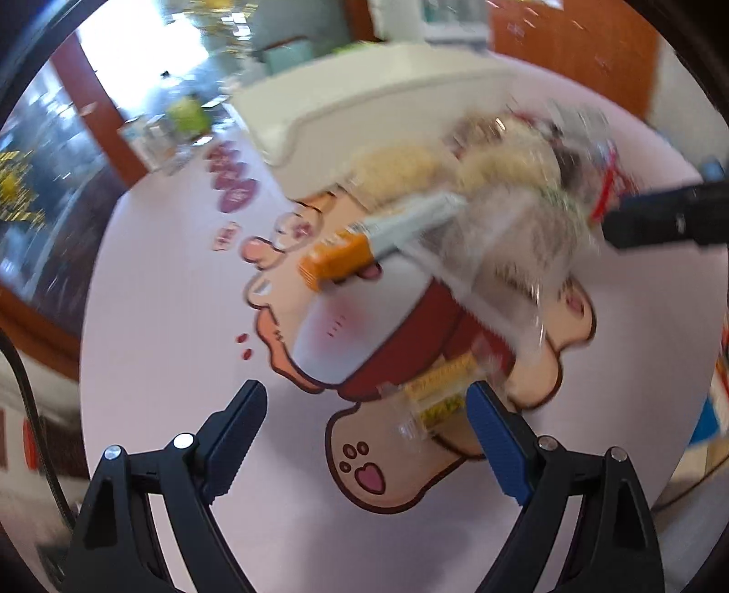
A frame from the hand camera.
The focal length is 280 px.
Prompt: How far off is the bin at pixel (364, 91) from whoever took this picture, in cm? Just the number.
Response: 17.6

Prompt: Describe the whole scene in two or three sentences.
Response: A pale table surface with a cartoon animal printed on it holds several small wrapped items, including an orange and white one. A white rectangular container sits behind them. Dark gripper fingers reach in from the bottom of the view, and the background is blurry.

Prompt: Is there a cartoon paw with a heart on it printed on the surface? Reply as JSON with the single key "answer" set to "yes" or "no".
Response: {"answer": "yes"}

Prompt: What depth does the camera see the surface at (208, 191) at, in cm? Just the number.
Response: 31.2

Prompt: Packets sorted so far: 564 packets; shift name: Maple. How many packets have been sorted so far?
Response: So far, 564 packets have been sorted.

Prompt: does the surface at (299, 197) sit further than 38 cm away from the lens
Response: No.

